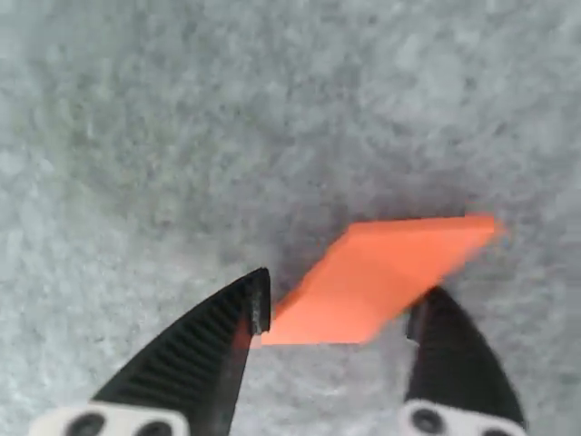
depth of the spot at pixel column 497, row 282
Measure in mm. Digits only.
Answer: 103
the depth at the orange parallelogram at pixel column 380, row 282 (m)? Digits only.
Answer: 0.106
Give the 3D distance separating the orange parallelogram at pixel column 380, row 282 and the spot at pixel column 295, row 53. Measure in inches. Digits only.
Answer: 2.3
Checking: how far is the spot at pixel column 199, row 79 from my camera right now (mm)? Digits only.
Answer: 99
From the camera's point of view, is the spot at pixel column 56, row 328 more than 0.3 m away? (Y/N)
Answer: N
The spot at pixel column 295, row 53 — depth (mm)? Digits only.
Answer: 92
